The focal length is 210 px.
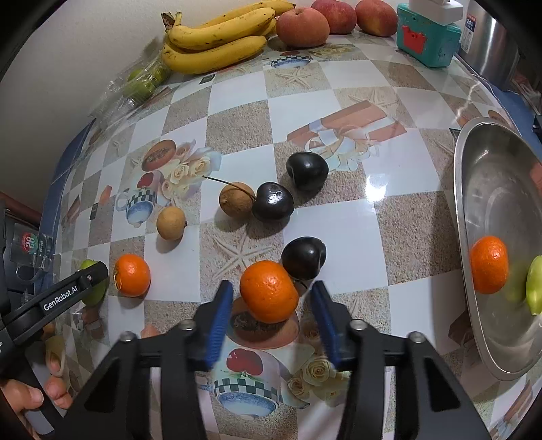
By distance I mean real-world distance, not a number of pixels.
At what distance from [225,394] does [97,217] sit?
0.261 m

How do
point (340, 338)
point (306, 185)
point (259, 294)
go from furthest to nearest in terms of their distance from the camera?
point (306, 185) > point (259, 294) > point (340, 338)

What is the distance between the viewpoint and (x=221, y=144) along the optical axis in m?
0.176

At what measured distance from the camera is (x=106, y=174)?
225 mm

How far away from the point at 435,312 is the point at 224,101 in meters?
0.272

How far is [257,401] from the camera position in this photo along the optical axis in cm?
11.2

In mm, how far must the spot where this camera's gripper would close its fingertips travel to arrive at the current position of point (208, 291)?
50

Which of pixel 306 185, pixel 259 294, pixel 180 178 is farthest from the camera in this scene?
pixel 180 178

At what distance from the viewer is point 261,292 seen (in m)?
0.102

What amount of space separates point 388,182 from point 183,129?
8.26 inches

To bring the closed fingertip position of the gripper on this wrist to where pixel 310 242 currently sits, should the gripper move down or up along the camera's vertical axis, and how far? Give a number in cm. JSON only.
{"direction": "up", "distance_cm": 3.1}

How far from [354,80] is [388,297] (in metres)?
0.207

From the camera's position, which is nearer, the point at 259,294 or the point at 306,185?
the point at 259,294

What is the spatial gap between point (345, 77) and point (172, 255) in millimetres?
243

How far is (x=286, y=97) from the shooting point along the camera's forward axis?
0.173 metres

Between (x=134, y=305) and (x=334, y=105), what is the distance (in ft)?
0.866

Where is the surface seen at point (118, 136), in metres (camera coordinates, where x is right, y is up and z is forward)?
(-0.245, 0.156, 0.243)

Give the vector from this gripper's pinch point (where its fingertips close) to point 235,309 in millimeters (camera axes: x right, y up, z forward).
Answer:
(-25, -17, 7)

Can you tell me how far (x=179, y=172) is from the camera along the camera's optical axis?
180 mm

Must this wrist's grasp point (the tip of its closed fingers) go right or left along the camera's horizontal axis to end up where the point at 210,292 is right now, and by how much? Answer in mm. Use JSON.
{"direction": "left", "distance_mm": 44}

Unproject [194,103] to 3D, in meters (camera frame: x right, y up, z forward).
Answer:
(-0.091, 0.156, 0.204)

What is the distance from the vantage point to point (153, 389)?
0.130m

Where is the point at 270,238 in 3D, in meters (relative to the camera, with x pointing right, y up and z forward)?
(0.001, -0.004, 0.143)

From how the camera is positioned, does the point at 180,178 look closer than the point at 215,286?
No

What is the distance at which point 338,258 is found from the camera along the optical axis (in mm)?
129

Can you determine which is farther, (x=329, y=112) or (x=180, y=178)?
(x=180, y=178)

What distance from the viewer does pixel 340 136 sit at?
149 mm
